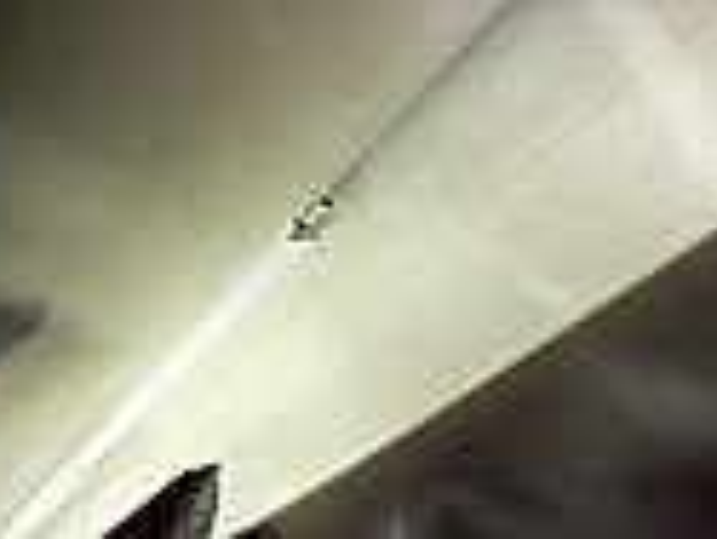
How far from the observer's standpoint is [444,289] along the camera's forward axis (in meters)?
0.771

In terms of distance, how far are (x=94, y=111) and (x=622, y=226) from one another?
0.625 m

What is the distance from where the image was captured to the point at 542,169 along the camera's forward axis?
696mm

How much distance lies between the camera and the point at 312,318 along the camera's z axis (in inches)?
34.61

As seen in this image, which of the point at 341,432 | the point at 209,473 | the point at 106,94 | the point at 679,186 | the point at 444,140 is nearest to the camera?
the point at 209,473

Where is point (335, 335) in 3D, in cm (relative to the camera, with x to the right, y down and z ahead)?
(-3.9, 10.9, 85.9)

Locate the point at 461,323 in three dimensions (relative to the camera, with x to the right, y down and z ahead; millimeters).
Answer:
(147, 79, 767)

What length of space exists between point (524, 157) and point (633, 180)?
128 millimetres

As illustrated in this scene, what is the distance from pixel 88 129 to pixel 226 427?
0.855 metres

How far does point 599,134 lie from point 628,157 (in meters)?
0.043

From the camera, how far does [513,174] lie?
0.710 metres

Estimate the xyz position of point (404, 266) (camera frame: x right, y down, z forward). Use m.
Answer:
(0.067, -0.005, 0.793)

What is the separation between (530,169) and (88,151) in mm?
580

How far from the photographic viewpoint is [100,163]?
10.36 inches

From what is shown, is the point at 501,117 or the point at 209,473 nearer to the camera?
the point at 209,473

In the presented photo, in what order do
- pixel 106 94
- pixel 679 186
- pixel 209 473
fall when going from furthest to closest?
1. pixel 679 186
2. pixel 106 94
3. pixel 209 473

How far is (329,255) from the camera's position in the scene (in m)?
0.852

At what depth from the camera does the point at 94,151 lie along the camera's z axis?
0.253 meters

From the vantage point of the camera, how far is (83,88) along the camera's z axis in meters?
0.217

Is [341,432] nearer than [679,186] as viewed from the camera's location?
No

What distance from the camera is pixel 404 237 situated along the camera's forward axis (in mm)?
788

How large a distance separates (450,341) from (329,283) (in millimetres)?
215
